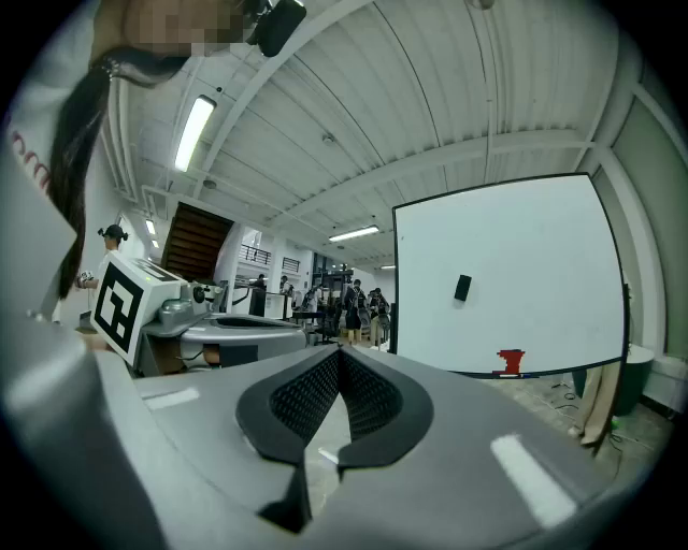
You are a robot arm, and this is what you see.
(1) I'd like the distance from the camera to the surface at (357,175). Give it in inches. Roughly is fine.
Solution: 78 inches.
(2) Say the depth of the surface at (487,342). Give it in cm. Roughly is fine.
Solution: 48 centimeters.
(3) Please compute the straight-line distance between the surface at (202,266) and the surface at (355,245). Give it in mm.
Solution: 3670 millimeters.
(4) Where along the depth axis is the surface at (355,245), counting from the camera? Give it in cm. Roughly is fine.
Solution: 365 centimeters.
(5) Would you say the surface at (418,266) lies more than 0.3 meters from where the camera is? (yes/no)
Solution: Yes.
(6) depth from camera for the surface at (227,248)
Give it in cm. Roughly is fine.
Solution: 291 centimeters.
